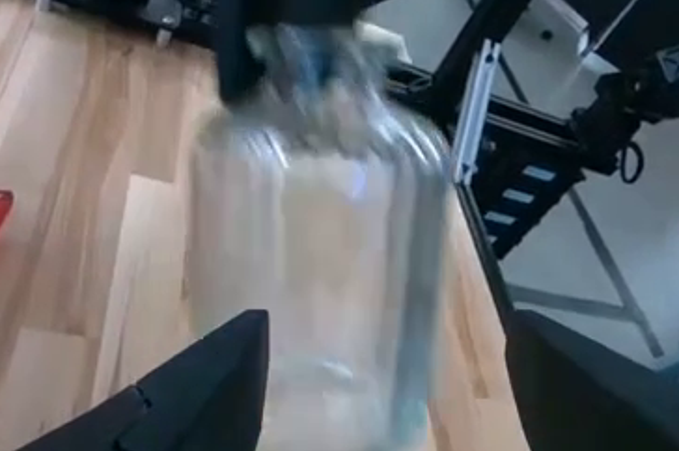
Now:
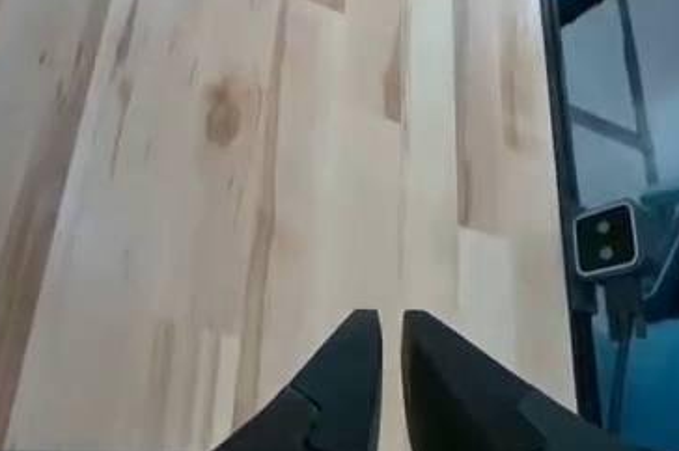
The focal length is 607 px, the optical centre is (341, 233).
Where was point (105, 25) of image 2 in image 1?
[95, 383]
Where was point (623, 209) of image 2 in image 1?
hidden
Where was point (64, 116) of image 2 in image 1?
out of view
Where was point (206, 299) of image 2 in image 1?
out of view
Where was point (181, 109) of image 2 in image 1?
hidden
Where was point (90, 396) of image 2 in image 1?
out of view
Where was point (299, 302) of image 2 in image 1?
out of view
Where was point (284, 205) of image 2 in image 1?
out of view
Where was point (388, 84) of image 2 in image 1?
hidden
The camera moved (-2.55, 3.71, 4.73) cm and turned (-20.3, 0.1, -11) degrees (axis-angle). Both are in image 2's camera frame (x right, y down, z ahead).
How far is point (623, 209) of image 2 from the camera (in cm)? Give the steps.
In image 1: hidden, so can't triangulate
Depth ≈ 38.8 cm
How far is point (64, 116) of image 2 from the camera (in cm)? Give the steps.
In image 1: out of view, so can't triangulate
Depth ≈ 27.0 cm
